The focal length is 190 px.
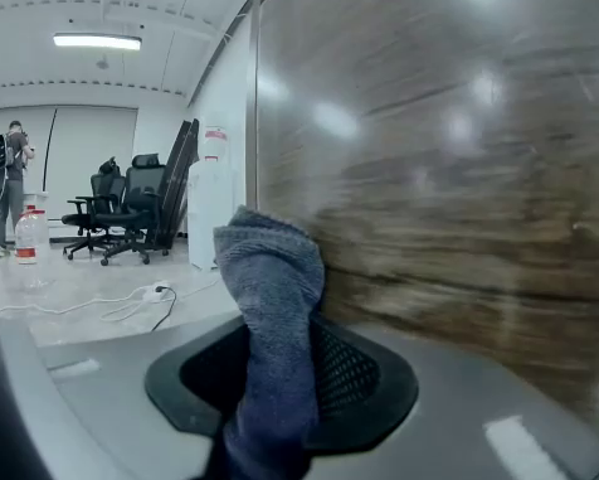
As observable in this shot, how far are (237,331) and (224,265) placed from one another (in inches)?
1.32

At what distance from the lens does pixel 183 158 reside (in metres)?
1.900

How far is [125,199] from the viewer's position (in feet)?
4.854

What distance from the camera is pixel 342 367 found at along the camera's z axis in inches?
2.95

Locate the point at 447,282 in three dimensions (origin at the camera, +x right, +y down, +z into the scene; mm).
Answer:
(51, 16, 57)

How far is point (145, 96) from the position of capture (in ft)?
7.039

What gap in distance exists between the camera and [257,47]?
0.400 ft

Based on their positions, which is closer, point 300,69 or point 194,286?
point 300,69

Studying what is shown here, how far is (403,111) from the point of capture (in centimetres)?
5.8

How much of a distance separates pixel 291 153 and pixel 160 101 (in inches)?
161.57

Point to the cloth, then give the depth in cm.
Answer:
(271, 330), 8.6 cm

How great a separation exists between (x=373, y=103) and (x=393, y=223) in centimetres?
5.1

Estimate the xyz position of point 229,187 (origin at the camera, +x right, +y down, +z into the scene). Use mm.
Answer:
(-547, -411, 1377)

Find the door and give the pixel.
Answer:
(470, 153)

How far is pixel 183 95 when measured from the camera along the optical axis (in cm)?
255.3

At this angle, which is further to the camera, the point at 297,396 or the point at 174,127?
the point at 174,127

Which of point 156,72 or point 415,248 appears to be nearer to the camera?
point 415,248

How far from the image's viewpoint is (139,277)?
1014mm

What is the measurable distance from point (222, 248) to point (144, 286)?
120.5cm
